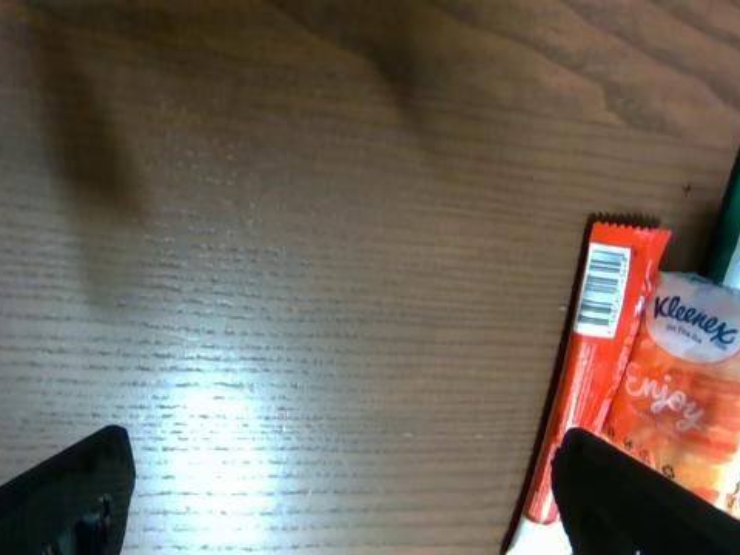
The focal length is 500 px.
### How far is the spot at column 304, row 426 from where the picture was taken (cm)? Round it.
17 centimeters

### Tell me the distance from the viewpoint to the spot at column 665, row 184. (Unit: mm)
188 millimeters

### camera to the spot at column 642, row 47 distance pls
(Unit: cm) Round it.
17 centimeters

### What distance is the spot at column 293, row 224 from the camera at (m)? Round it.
0.15 meters

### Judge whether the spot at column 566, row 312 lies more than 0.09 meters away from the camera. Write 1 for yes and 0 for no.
1

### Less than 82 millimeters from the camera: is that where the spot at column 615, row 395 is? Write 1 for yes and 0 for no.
0

